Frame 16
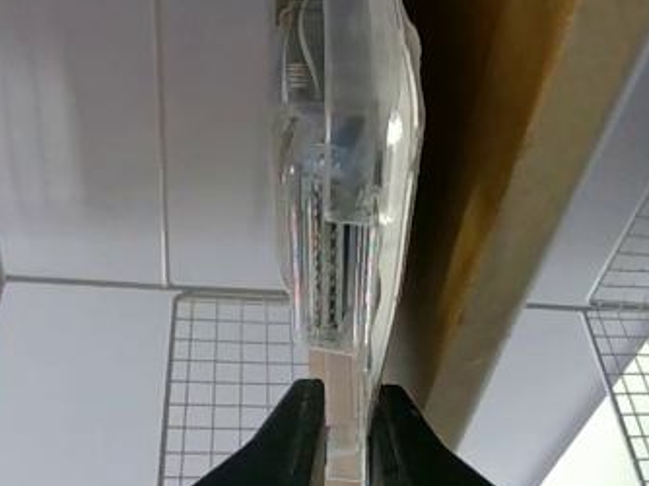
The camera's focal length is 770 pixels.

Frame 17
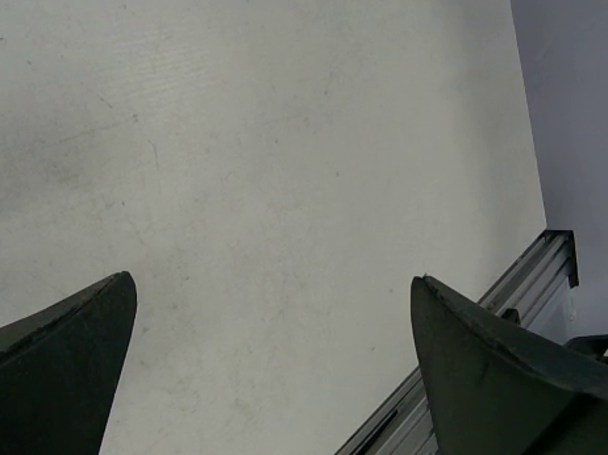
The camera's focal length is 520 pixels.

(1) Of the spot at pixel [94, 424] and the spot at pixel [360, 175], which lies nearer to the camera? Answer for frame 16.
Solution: The spot at pixel [360, 175]
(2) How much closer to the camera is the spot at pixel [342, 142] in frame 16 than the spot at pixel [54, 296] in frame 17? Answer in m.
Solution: 0.161 m
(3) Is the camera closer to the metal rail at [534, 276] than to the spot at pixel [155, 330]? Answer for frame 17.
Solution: No
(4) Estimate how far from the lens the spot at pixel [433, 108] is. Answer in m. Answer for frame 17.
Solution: 0.547 m
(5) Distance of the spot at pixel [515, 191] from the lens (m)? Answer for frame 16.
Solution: 0.100 m
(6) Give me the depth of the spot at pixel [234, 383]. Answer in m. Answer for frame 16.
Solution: 0.375 m
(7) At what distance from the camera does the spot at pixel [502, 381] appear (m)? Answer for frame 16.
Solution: 0.540 m
